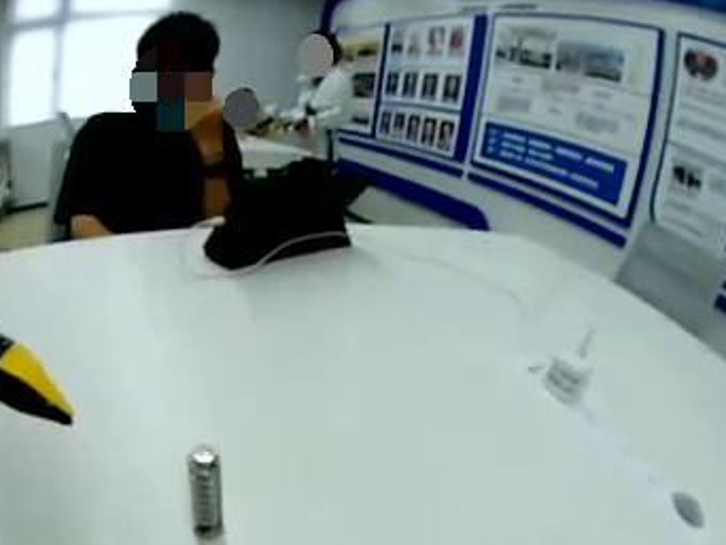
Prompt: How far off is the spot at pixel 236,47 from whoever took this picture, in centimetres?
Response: Estimated at 409 cm.

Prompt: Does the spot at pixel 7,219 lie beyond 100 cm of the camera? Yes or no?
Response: Yes.

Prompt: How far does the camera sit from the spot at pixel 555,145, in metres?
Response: Maybe 2.23 m.

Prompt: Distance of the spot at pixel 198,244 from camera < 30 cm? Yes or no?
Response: No.

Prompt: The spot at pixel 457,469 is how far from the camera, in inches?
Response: 11 in or so.

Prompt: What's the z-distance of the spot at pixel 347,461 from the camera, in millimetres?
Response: It's about 260 mm away.

